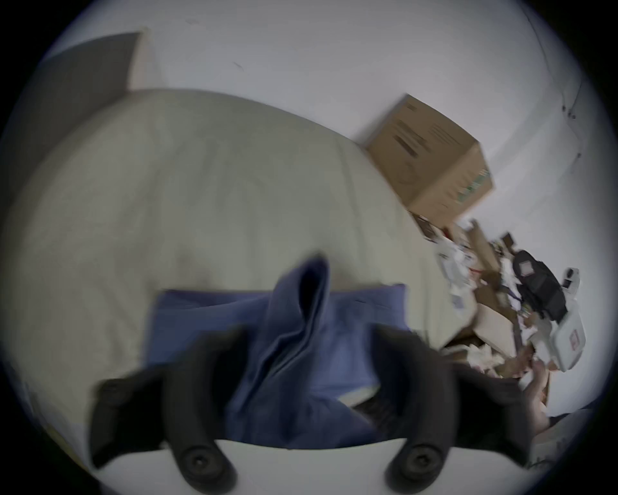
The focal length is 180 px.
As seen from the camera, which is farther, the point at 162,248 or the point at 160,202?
the point at 160,202

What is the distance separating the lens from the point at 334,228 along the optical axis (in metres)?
0.421

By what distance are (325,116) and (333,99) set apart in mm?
119

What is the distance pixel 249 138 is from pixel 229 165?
0.589 ft

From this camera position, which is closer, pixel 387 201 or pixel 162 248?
pixel 162 248

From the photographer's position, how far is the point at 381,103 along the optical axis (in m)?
0.847

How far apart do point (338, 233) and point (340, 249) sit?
1.69 inches

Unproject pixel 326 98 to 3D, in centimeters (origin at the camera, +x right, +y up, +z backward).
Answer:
(9.8, 84.0, -79.8)

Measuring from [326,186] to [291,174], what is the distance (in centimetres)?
11.4

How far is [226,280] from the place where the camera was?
23.6 cm

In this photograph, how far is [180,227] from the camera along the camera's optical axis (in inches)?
9.33

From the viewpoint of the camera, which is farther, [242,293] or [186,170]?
[186,170]

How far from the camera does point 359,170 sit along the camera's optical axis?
0.749 m

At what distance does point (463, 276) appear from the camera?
65.5 centimetres

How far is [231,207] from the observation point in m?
0.307

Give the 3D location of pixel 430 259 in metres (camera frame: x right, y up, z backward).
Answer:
(0.500, -0.048, -0.650)

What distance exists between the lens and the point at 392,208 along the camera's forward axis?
69.6 centimetres

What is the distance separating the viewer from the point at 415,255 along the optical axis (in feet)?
1.915

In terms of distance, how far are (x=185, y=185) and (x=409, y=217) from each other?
2.828 ft

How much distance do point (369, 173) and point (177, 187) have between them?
2.625 feet

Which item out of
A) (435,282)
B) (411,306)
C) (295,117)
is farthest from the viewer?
(295,117)

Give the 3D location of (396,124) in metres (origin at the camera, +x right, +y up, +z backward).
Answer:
(0.522, 0.745, -0.860)

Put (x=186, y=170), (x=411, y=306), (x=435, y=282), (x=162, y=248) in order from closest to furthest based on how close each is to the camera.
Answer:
(x=162, y=248) < (x=186, y=170) < (x=411, y=306) < (x=435, y=282)
